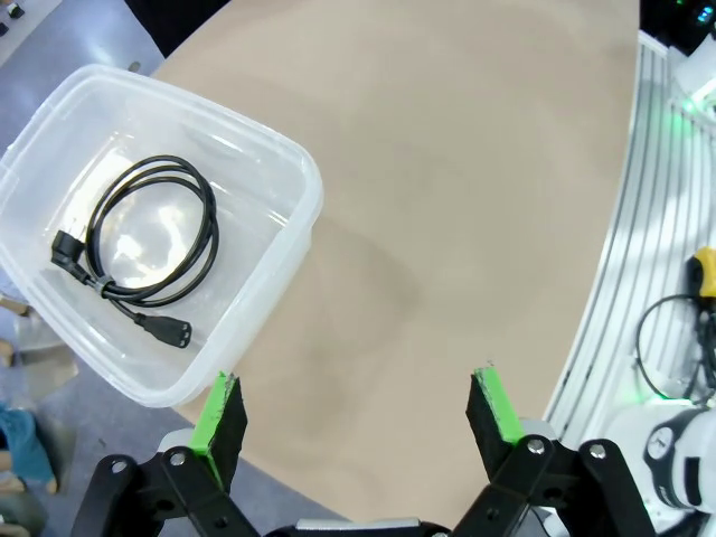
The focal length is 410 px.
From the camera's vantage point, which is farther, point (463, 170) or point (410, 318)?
point (463, 170)

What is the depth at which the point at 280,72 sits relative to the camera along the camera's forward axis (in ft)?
1.459

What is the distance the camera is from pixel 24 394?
3.877ft

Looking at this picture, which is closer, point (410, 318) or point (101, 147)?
point (410, 318)

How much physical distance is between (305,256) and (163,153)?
199 millimetres

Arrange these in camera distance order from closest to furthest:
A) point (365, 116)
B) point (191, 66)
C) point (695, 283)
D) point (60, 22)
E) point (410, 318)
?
point (410, 318), point (365, 116), point (191, 66), point (695, 283), point (60, 22)

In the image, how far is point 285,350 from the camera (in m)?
0.349

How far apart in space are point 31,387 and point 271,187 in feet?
5.177

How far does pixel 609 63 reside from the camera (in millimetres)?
460

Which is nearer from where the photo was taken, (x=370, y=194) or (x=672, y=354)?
(x=370, y=194)

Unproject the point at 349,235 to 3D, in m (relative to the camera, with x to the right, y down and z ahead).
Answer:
(-0.008, -0.038, 0.380)

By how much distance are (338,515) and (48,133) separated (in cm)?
47.8

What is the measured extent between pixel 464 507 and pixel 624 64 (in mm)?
631

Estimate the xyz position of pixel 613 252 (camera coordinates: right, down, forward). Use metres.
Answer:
(0.387, -0.036, 0.530)

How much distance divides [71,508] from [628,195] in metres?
1.890

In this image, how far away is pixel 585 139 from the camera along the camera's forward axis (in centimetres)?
41.5

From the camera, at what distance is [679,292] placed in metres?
0.509

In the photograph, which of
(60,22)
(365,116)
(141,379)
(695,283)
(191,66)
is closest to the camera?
(141,379)

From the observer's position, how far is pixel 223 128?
0.294m

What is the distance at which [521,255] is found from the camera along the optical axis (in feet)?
1.221

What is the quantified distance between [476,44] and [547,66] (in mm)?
101

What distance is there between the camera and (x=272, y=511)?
3.462ft

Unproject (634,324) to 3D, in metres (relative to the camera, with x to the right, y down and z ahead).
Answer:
(0.407, 0.072, 0.497)
